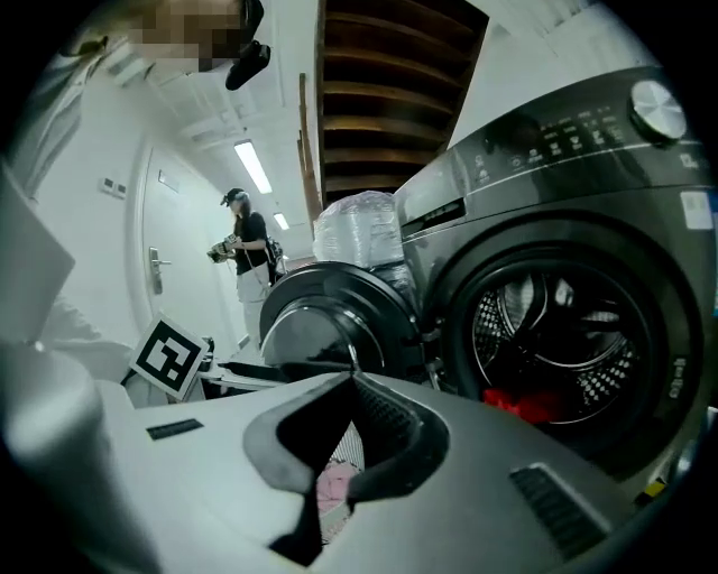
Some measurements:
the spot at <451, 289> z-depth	0.299 m
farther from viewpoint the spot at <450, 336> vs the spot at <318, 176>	The spot at <318, 176>
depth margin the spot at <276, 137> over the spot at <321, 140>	0.454 m
